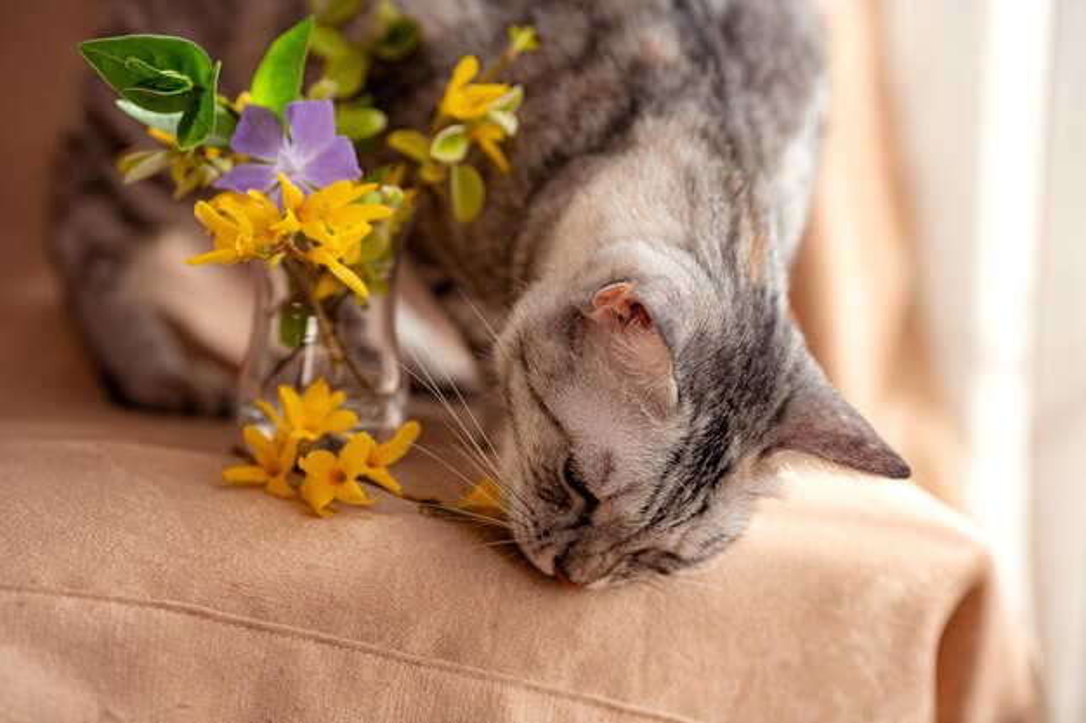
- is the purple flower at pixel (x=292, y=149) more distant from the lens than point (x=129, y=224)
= no
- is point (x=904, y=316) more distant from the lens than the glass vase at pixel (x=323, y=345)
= yes
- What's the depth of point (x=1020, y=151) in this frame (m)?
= 0.737
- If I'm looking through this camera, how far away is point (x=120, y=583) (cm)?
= 51.3
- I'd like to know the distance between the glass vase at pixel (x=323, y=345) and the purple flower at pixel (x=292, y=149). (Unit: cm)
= 7.6
